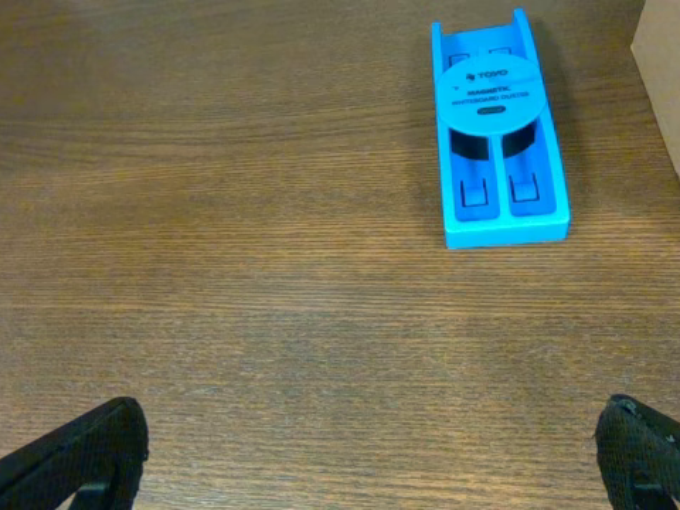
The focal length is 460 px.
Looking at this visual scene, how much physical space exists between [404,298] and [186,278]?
115 millimetres

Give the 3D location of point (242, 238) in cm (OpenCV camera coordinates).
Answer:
(-5.0, -0.9, 24.6)

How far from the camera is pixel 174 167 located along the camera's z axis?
0.940 feet

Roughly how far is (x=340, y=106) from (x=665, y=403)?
21.9cm

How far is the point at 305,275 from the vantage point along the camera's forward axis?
22.5 centimetres

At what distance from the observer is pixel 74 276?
0.27m

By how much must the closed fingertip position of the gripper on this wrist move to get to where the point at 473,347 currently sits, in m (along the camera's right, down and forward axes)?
(0.048, 0.004, 0.091)

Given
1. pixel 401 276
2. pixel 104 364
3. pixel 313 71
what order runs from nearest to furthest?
pixel 401 276, pixel 104 364, pixel 313 71

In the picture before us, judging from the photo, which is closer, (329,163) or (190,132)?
(329,163)

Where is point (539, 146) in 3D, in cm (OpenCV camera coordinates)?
(9.1, -5.0, 20.4)

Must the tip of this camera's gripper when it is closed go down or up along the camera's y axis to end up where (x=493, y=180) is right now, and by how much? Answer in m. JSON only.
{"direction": "up", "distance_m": 0.068}

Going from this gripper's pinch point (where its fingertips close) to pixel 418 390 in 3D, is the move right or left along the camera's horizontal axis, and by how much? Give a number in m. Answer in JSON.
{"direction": "right", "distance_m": 0.025}

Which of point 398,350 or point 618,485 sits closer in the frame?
point 618,485

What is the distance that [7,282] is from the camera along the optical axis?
277mm

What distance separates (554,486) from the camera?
0.508ft

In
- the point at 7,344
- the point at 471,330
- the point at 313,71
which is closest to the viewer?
the point at 471,330

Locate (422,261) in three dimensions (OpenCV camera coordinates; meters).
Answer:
(0.039, 0.003, 0.211)

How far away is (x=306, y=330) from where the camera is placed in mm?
210

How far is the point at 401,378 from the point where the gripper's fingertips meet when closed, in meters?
0.10

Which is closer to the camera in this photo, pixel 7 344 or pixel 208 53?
pixel 7 344

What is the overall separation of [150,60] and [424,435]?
1.074 ft

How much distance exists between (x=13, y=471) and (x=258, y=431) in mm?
134

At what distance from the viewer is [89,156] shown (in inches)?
12.39

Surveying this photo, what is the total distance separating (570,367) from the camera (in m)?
0.17

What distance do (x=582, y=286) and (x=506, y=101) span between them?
0.303 feet

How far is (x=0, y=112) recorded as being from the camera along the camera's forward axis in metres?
0.37
